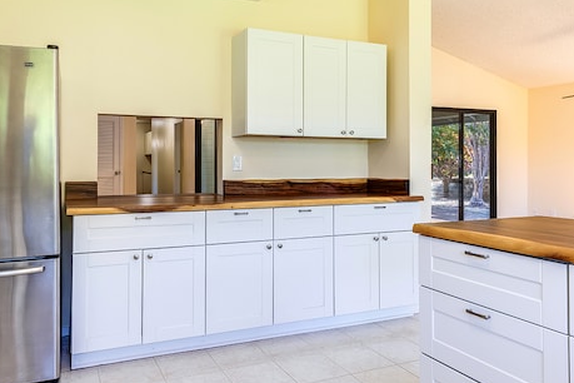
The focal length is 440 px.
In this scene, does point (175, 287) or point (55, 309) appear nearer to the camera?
point (55, 309)

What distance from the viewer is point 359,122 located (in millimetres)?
3423

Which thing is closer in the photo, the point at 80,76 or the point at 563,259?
the point at 563,259

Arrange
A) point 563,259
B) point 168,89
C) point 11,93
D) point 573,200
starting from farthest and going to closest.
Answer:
point 573,200 > point 168,89 > point 11,93 > point 563,259

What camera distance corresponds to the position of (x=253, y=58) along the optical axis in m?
3.00

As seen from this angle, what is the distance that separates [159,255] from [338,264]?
3.94 ft

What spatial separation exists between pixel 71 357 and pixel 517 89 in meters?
6.81

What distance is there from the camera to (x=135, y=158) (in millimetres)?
2976

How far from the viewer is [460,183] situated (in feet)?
20.9

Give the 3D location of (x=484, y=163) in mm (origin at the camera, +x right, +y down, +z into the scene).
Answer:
(2814, -418, 6571)

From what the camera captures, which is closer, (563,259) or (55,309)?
(563,259)

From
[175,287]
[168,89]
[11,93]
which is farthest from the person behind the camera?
[168,89]

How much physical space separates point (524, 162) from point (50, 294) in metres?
6.81

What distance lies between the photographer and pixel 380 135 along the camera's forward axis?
3.52 m

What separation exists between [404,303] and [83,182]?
240cm

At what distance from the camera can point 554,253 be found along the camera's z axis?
1.38 m

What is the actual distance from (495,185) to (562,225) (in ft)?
16.8

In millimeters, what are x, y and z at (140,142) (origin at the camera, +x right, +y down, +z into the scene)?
(-1016, -343, 2977)

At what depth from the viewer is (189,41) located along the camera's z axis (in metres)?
3.10

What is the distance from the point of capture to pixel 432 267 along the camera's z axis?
1.83 metres

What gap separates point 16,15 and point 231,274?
211cm

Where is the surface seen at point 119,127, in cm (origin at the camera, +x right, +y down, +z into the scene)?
(-115, -44, 292)

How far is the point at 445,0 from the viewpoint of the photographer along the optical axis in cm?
469
